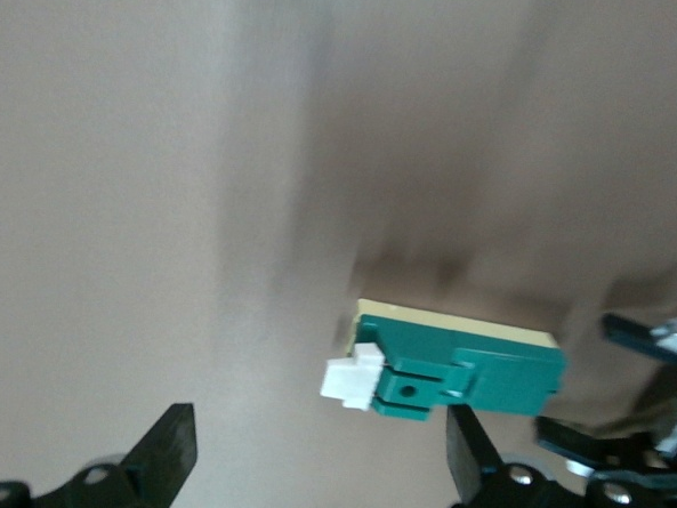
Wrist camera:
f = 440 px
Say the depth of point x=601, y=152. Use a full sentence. Point x=601, y=152 lies at roughly 21.5 cm from the camera.
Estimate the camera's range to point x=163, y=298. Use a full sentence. Relative to the camera, point x=163, y=298 sits at a depth of 25.3 cm.
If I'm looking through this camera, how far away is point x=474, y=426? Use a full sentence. Point x=474, y=426 sits 13.2 cm from the camera.
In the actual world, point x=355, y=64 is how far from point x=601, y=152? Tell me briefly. Straight-line distance, point x=355, y=64 to point x=601, y=152: 12.7 cm.
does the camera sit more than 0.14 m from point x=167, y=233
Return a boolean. true
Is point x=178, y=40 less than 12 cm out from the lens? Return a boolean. false
